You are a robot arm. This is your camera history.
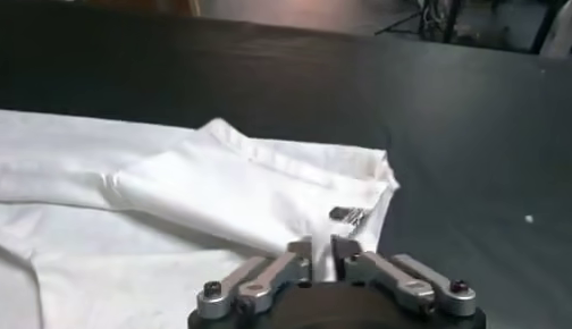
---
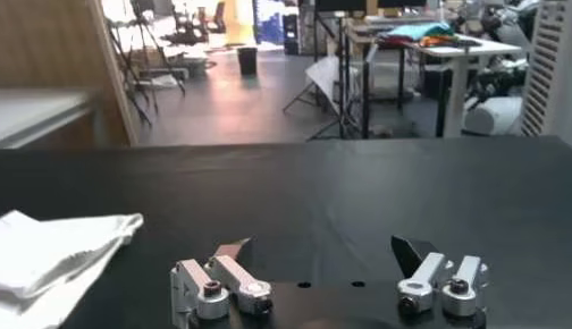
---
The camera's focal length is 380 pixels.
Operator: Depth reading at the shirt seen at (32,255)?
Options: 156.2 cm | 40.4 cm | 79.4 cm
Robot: 40.4 cm
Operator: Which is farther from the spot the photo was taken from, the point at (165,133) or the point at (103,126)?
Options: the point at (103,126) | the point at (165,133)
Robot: the point at (165,133)
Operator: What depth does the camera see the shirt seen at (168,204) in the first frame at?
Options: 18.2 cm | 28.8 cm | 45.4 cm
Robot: 28.8 cm
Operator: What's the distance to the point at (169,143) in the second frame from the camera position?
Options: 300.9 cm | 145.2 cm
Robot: 300.9 cm
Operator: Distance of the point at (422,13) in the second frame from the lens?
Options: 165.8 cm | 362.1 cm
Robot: 362.1 cm
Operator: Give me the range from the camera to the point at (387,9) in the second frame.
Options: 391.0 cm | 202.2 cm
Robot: 391.0 cm
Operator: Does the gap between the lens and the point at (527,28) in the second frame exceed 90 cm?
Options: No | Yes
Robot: Yes
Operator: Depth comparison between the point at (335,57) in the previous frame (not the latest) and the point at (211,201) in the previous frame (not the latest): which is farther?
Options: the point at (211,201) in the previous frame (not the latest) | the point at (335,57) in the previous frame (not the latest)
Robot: the point at (335,57) in the previous frame (not the latest)
